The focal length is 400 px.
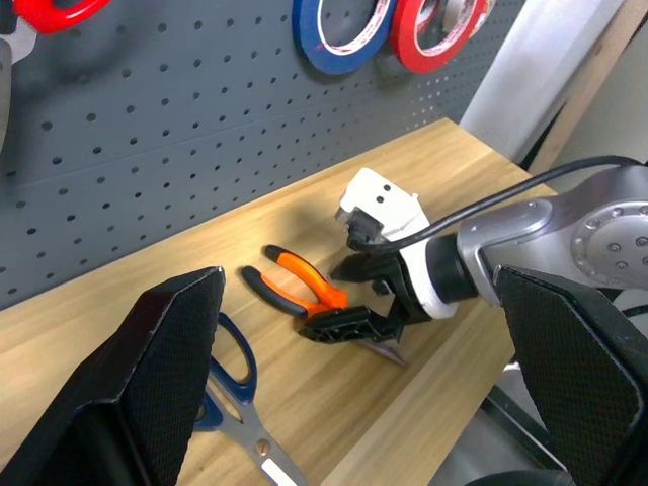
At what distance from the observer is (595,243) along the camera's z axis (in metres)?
0.21

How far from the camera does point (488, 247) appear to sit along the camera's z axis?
0.819 feet

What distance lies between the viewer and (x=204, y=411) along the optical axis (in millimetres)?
271

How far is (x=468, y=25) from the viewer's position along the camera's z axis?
418 mm

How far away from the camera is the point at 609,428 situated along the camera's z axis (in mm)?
63

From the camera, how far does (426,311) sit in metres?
0.29

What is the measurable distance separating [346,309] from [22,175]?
0.24 meters

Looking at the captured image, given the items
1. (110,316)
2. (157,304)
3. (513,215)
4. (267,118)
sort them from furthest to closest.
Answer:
1. (267,118)
2. (110,316)
3. (513,215)
4. (157,304)

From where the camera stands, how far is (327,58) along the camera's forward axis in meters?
0.34

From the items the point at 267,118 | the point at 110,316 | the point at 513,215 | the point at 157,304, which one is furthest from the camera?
the point at 267,118

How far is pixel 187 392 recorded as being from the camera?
7.8 centimetres

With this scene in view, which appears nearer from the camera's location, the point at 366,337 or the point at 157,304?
the point at 157,304

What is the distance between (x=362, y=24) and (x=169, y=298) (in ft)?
1.19

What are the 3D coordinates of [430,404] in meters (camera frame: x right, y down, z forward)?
(0.089, 0.130, 0.319)

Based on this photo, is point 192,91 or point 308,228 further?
point 308,228

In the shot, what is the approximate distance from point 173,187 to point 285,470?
0.797 feet

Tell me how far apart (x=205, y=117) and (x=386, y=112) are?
0.28m

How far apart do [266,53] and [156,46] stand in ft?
0.31

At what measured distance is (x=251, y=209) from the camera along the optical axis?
1.340 feet

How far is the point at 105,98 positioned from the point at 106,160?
4.9cm

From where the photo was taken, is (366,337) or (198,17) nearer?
(198,17)

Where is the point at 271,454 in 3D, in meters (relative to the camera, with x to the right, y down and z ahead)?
(-0.033, 0.143, 0.268)

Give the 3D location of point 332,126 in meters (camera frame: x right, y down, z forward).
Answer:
(0.013, -0.135, 0.448)
